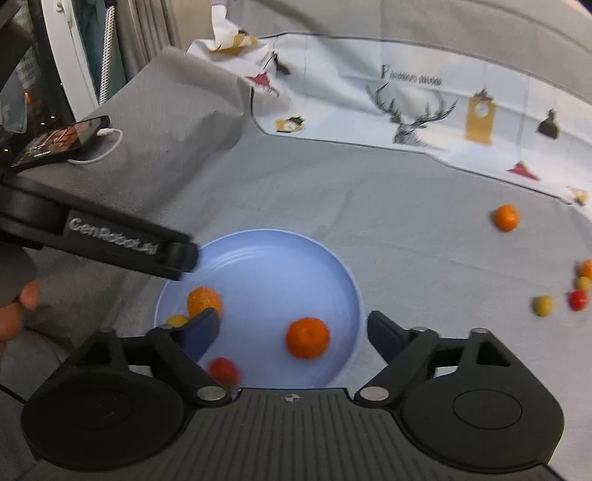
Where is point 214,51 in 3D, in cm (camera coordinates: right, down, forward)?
(-14.2, -35.0, 38.6)

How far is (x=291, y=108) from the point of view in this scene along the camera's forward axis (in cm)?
53.6

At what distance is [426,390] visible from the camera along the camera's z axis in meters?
0.055

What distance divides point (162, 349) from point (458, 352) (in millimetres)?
96

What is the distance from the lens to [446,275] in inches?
10.84

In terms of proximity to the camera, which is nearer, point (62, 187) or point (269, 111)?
point (62, 187)

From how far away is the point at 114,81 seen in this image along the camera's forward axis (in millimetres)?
544

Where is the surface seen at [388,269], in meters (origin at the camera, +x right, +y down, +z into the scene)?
(0.102, 0.024, 0.288)

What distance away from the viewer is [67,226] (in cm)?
8.9

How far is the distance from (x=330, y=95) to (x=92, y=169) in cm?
46.4

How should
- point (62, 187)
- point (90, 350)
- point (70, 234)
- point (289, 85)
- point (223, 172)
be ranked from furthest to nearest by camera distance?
point (289, 85)
point (223, 172)
point (62, 187)
point (70, 234)
point (90, 350)

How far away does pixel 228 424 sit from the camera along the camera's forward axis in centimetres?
4.7

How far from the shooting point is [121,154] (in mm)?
258

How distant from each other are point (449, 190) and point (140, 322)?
44.0 cm

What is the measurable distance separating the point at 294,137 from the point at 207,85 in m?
0.190

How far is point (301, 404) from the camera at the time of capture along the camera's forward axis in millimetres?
54

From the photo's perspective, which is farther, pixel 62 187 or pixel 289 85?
pixel 289 85
